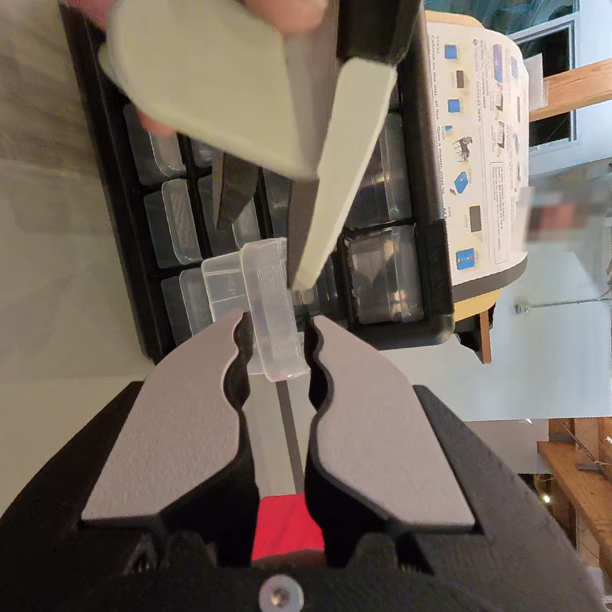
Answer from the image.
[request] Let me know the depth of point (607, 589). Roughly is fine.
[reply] Approx. 476 centimetres.
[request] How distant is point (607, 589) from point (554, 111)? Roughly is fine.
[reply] Approx. 598 centimetres.
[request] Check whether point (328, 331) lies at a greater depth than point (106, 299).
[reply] No.
